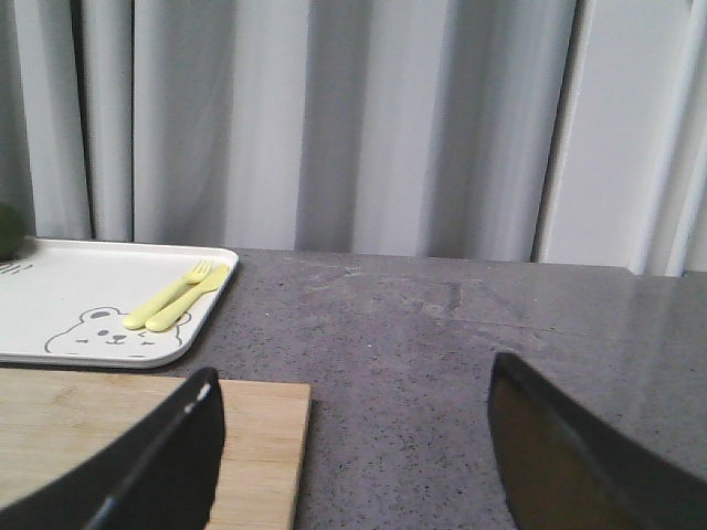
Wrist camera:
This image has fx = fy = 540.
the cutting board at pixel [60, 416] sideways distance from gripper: left 199 millimeters
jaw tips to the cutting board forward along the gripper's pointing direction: 206 millimeters
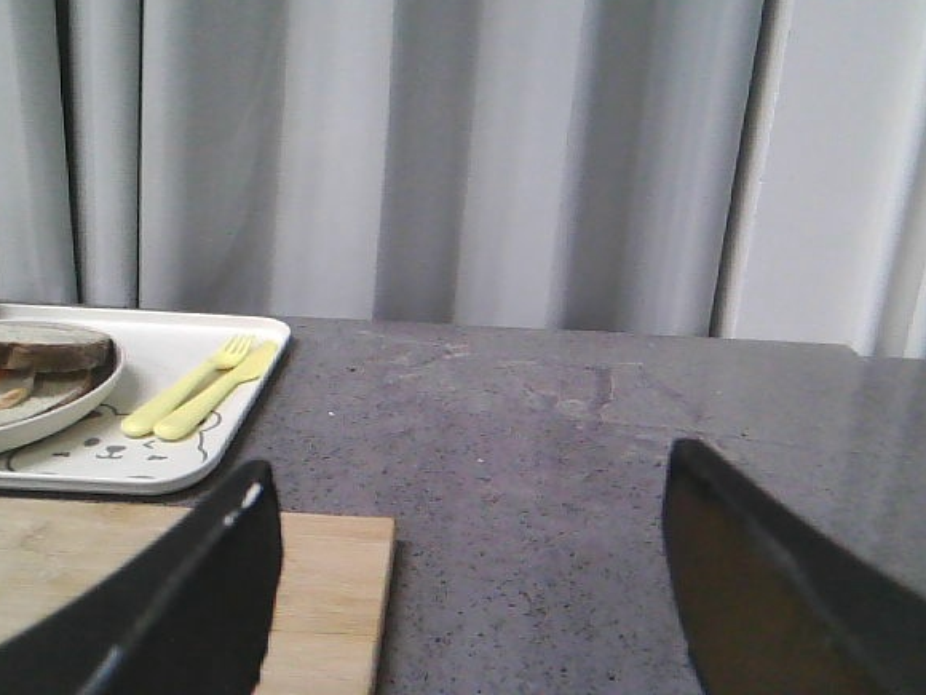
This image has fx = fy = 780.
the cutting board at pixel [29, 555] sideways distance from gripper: left 208 millimeters
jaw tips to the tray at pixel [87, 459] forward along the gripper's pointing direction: 313 millimeters
